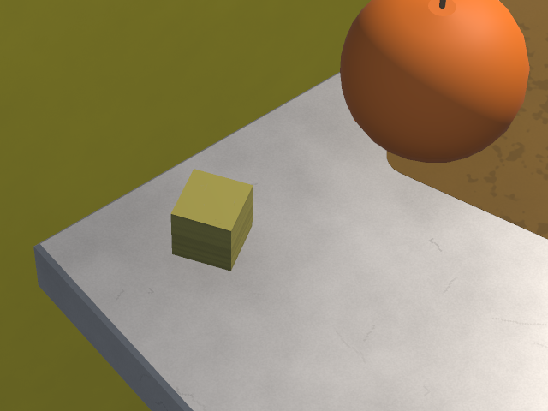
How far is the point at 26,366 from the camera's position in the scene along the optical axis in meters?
1.11

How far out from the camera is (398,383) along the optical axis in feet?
2.31

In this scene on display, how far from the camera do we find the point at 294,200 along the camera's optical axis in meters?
0.76

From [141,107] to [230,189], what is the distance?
301 mm

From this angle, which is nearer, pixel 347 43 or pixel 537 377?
pixel 537 377

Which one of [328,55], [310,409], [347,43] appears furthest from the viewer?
[328,55]

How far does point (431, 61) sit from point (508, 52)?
3.4 centimetres

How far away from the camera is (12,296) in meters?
1.06

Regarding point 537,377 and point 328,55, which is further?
point 328,55

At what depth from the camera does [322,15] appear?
108.3 cm

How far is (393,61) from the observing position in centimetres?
72.8

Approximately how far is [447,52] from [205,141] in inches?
14.88

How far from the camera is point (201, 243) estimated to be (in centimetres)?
73.0

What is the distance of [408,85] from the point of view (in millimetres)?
726

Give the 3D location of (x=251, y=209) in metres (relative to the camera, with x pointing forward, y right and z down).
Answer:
(0.742, -0.009, 0.002)

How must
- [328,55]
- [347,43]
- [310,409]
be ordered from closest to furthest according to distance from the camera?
[310,409] < [347,43] < [328,55]

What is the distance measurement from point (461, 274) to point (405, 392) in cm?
6.3

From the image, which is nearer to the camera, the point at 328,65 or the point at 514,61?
the point at 514,61

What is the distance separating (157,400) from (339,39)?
0.44 meters

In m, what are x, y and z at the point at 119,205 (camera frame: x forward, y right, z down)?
(0.757, -0.064, 0.000)

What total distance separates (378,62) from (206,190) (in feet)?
0.28

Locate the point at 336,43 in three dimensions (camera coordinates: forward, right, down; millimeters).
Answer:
(1111, 38, -98)

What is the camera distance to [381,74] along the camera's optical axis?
2.399 ft
